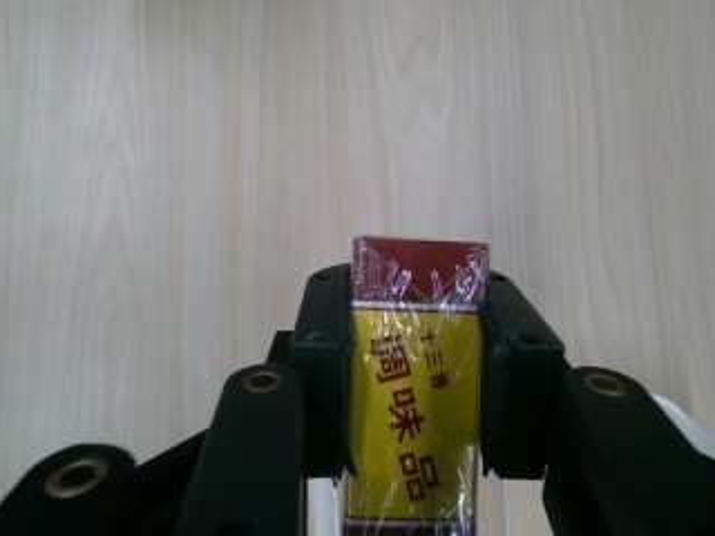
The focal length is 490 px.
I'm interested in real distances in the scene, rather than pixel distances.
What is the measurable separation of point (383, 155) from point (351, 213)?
4.1 centimetres

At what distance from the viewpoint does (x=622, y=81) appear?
1.080 feet

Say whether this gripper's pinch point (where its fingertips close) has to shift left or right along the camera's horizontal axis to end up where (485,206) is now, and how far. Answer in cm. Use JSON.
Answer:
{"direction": "right", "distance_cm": 7.1}

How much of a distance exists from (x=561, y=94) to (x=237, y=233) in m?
0.23

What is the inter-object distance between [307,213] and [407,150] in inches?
2.89

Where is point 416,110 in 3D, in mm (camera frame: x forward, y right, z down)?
(301, 37, -98)

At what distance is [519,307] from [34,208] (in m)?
0.27

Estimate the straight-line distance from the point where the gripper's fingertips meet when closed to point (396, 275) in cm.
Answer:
2.8

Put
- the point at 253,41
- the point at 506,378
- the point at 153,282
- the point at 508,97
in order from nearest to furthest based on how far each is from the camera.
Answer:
the point at 506,378
the point at 153,282
the point at 253,41
the point at 508,97

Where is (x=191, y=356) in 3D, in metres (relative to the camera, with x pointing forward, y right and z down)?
(0.261, -0.090, 0.047)

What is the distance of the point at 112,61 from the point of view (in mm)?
273

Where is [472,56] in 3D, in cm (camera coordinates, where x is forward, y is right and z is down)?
(31.2, 7.4, -13.6)

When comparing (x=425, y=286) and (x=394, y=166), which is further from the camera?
(x=394, y=166)

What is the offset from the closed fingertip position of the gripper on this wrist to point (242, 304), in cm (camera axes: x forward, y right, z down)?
(15.7, -7.2, 1.4)

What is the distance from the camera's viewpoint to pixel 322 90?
0.959ft

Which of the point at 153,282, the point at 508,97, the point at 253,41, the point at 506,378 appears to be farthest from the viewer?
the point at 508,97

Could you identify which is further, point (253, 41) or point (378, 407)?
point (253, 41)

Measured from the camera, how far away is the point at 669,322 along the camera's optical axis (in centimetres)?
31.5

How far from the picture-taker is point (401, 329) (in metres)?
0.08

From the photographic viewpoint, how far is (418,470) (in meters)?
0.08

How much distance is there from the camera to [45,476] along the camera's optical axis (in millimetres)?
55

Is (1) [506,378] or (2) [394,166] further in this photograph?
(2) [394,166]

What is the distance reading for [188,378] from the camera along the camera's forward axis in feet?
0.85

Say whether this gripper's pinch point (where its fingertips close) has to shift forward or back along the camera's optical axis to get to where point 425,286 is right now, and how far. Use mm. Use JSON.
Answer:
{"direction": "back", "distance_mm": 28}

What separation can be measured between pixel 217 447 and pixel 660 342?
13.11 inches

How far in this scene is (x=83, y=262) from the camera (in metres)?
0.26

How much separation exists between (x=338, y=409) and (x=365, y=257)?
0.03m
